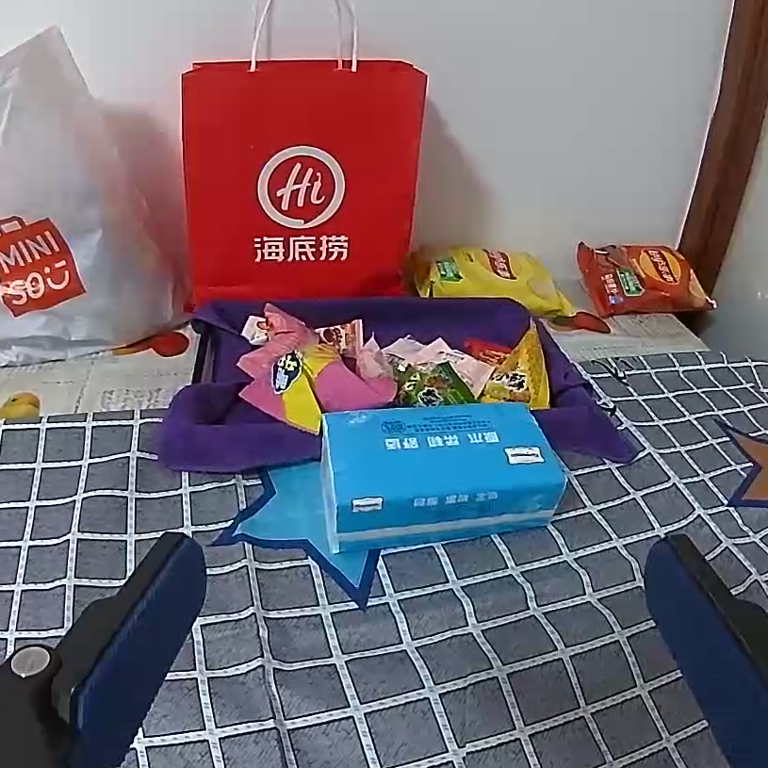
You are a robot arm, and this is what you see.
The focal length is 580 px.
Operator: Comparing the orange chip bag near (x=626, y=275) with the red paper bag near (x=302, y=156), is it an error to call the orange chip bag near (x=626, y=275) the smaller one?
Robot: no
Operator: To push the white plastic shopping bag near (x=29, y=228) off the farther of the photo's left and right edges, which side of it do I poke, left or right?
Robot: left
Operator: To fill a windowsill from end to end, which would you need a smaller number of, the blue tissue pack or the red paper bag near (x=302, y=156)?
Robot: the red paper bag
